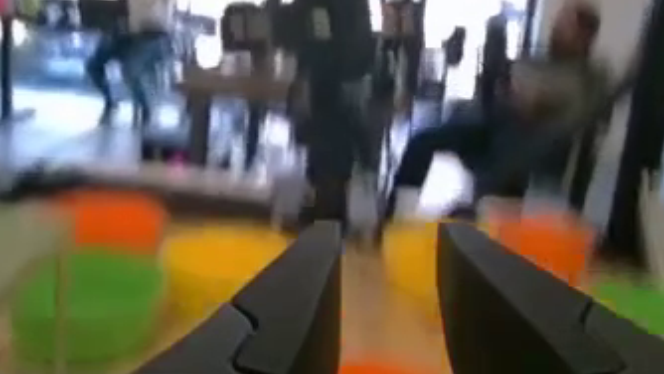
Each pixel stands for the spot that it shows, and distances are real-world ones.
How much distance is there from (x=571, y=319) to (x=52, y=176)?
859 millimetres

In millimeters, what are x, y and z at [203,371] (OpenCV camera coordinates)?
(-12, 17, 61)

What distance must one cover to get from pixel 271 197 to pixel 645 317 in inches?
17.61

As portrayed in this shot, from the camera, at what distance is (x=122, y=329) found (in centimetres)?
47.0

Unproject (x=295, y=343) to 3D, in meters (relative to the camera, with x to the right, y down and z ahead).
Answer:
(-0.004, 0.016, 0.066)

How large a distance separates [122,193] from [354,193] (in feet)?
0.956

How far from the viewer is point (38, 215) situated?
0.365 m

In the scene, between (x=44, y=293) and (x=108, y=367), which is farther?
(x=44, y=293)

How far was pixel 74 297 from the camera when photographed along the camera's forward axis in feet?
1.780

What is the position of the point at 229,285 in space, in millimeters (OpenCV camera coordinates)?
(-84, 80, 535)

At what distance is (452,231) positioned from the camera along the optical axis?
0.335 ft

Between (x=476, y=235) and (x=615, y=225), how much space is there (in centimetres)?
77.3

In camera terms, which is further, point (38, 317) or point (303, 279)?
point (38, 317)

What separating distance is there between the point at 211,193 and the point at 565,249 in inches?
17.19

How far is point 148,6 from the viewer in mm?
3942

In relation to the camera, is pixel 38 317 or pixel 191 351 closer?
pixel 191 351

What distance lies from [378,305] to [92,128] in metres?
3.839

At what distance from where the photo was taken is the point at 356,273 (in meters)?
0.683

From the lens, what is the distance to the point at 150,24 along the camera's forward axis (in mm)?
3950

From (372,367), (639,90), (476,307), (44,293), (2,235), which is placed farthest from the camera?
(639,90)

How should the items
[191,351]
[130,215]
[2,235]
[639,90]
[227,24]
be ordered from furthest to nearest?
[639,90] > [130,215] > [227,24] > [2,235] > [191,351]

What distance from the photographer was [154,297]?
491 mm

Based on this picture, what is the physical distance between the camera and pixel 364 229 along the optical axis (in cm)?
77.8
